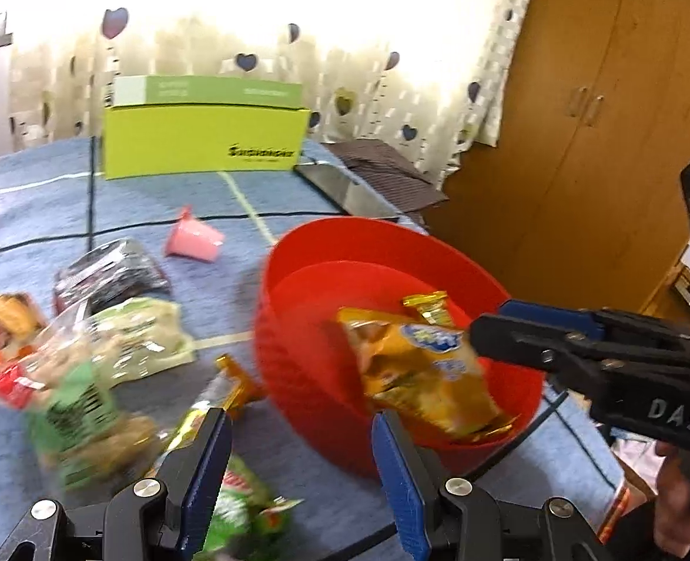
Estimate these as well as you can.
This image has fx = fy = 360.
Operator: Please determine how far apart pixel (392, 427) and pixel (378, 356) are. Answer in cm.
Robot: 11.1 cm.
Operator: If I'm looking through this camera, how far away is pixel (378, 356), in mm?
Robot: 210 mm.
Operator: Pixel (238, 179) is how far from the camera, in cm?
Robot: 43.8 cm.
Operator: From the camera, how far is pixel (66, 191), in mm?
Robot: 315 mm.
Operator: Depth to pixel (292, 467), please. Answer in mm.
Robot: 180 mm.
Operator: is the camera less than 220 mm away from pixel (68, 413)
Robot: Yes.
